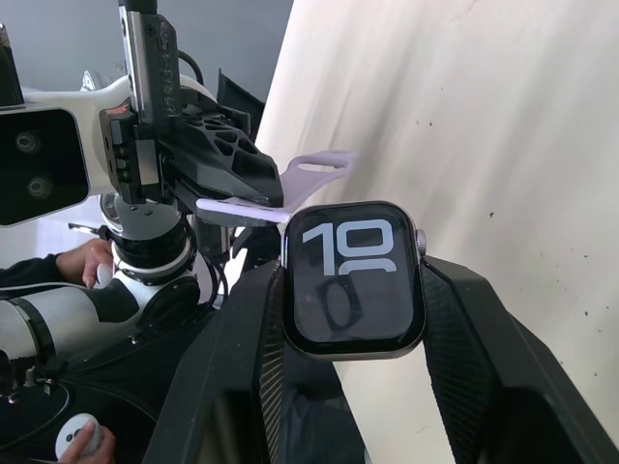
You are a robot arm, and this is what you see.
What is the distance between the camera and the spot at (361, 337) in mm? 87
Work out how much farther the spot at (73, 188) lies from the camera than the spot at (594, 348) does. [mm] 48
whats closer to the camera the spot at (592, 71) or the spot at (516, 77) spot at (592, 71)
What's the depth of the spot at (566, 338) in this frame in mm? 120
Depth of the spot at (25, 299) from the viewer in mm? 309
